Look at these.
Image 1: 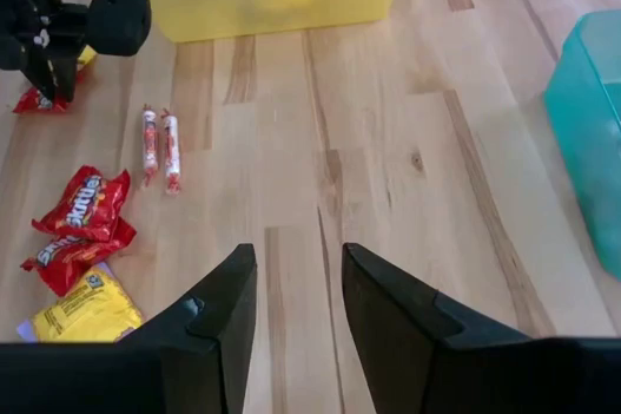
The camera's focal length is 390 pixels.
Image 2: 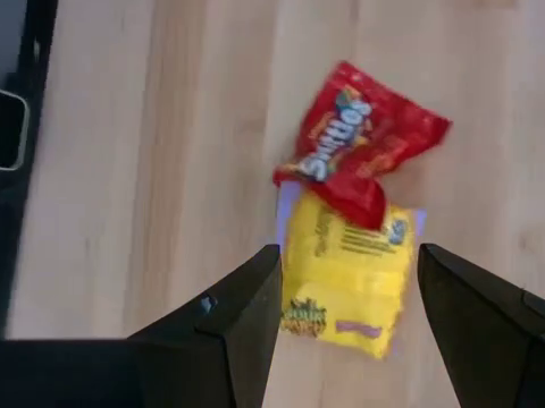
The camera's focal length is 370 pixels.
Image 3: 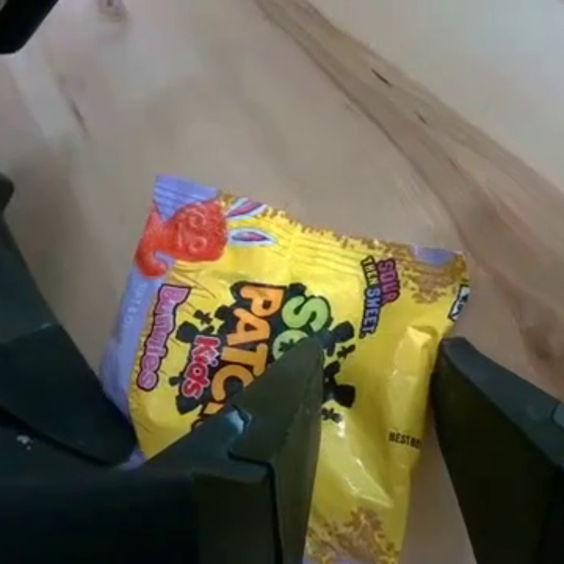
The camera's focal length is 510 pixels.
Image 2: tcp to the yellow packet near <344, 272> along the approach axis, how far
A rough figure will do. ~0.06 meters
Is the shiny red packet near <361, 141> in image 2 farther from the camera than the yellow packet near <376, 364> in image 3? yes
